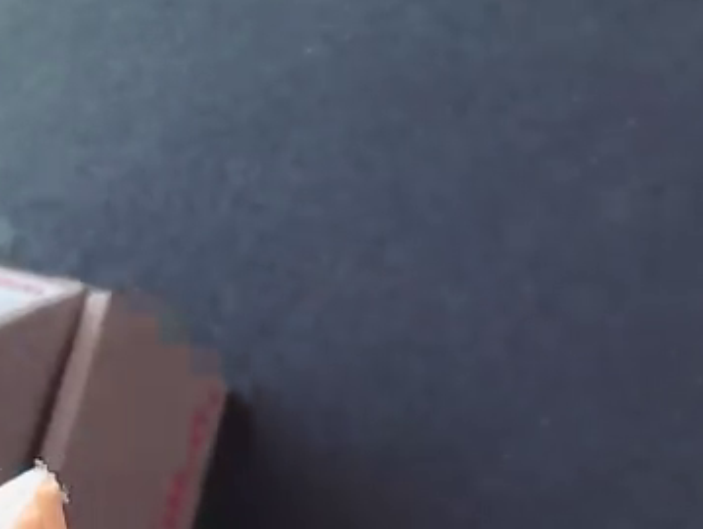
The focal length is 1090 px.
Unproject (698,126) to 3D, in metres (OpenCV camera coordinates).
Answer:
(0.111, -0.046, 0.334)

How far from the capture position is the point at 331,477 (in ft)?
1.042

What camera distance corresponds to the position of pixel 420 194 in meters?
0.347

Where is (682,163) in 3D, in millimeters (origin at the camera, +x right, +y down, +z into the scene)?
(104, -33, 330)

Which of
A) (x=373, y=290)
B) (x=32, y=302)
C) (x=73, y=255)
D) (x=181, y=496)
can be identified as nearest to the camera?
(x=32, y=302)

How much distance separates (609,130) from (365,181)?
0.267 ft

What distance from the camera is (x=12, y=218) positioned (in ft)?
1.268

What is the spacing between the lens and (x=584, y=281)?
32.2 centimetres

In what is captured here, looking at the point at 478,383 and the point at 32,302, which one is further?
the point at 478,383

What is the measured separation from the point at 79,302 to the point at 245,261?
0.104m

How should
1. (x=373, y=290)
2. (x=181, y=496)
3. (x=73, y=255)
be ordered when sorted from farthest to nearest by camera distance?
(x=73, y=255) → (x=373, y=290) → (x=181, y=496)

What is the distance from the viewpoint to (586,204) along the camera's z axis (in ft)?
1.089

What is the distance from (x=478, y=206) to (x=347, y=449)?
8.7 centimetres

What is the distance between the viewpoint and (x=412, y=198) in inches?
13.68

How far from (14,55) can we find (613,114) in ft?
0.799

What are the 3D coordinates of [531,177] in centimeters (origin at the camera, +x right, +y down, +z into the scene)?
(5.7, -2.8, 34.0)

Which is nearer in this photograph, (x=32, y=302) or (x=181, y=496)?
(x=32, y=302)

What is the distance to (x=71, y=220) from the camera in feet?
1.243

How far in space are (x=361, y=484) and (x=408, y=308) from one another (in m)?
0.056

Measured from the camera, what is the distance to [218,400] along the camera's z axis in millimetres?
329

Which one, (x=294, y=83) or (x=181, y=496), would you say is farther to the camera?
(x=294, y=83)

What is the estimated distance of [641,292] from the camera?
12.45 inches

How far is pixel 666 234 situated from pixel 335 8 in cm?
14.8
